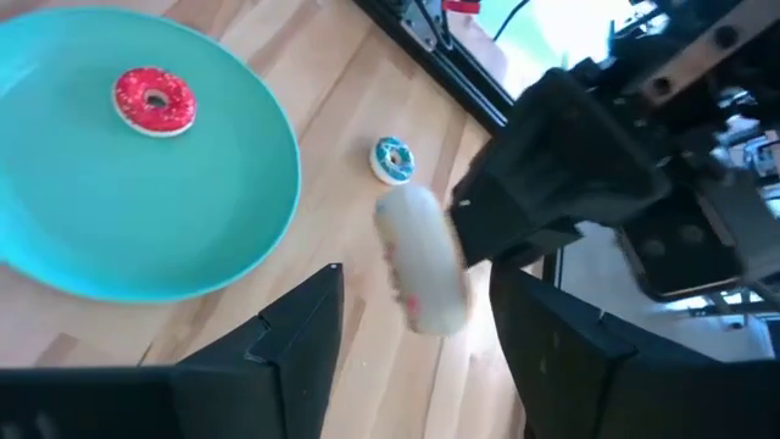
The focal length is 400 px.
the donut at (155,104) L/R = Left
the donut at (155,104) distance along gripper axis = 180 mm
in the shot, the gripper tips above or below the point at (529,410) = Above
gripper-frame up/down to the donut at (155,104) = Up 35 mm
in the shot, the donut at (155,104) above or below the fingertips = Above
